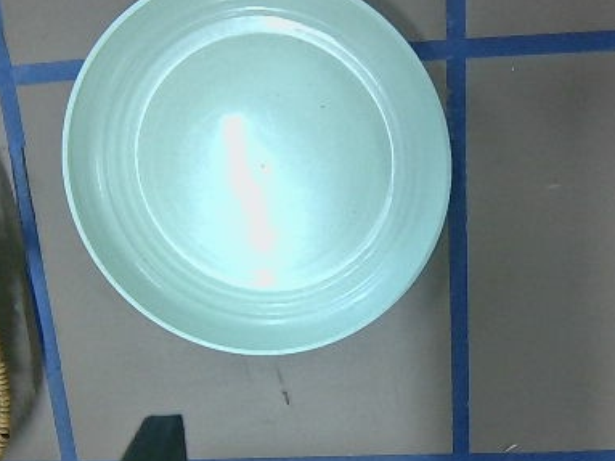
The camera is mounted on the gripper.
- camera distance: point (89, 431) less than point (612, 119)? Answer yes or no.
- no
